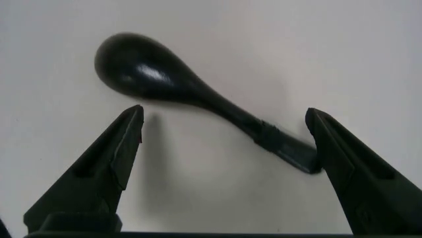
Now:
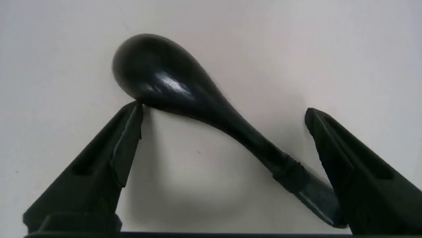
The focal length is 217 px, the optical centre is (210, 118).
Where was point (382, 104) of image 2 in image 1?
[331, 65]
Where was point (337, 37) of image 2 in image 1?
[294, 9]
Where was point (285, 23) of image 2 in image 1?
out of view
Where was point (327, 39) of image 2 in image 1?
[285, 11]
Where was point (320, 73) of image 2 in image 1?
[279, 38]
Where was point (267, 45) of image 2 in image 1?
[234, 15]
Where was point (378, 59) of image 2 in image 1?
[329, 28]
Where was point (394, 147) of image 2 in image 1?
[341, 100]
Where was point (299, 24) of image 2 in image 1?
out of view
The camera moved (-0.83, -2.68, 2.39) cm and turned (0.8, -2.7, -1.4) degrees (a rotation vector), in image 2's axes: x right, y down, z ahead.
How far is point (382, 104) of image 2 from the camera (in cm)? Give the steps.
Match in image 1: (331, 65)
Lens distortion: small
Corrected for the turn = (331, 65) rotated by (-0.8, 2.7, 1.4) degrees = (346, 70)
Disparity in x = 346 − 382 = -36 px
Pixels from centre = 346 − 210 = 136 px
Depth = (focal length × move right − pixels from centre × move ahead) ÷ disparity = (217 × (-0.83) − 136 × 2.39) ÷ (-36) = (-180.11 − 325.04) ÷ (-36) = -505.15 ÷ (-36) = 14.0 cm
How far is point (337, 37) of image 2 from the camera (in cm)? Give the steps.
Match in image 1: (294, 9)
Lens distortion: small
Corrected for the turn = (294, 9) rotated by (-0.8, 2.7, 1.4) degrees = (308, 13)
Disparity in x = 308 − 337 = -29 px
Pixels from centre = 308 − 210 = 98 px
Depth = (focal length × move right − pixels from centre × move ahead) ÷ disparity = (217 × (-0.83) − 98 × 2.39) ÷ (-29) = (-180.11 − 234.22) ÷ (-29) = -414.33 ÷ (-29) = 14.3 cm
